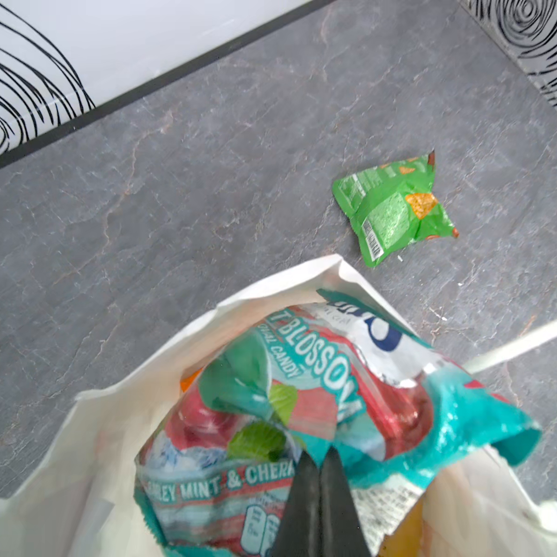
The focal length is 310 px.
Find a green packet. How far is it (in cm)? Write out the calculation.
Position in the image: (396, 213)
Edges: (350, 225), (433, 195)
Span in the image = √((433 - 350)² + (225 - 195)²) = 88 px
Real span ≈ 10.2 cm
Depth = focal length · real span / span in the image = 310 · 10.2 / 88 = 35.9 cm
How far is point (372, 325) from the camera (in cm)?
10.7
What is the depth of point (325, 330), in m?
0.11
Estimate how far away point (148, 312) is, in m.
0.37
